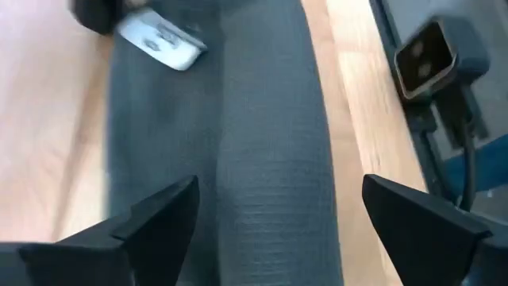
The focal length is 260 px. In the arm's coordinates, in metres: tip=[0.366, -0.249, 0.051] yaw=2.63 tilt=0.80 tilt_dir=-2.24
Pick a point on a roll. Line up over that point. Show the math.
Roll: at (270, 159)
Where the gripper would land: (272, 197)
Error right in the image ~ -0.001 m
Error up in the image ~ 0.019 m
Image right, in the arm's axes = (cos(yaw), sin(yaw)) = (cos(2.63), sin(2.63)) = (-0.872, 0.490)
Image up, in the arm's axes = (-sin(yaw), cos(yaw)) = (-0.490, -0.872)
Move = error right * image right + error up * image up = -0.001 * (-0.872, 0.490) + 0.019 * (-0.490, -0.872) = (-0.008, -0.017) m
Goal = tip + move = (0.366, -0.249) + (-0.008, -0.017) = (0.358, -0.266) m
Distance to move = sqrt((-0.008)**2 + (-0.017)**2) = 0.019 m
Lined up before moving (within 0.02 m)? 0.019 < 0.02, so yes
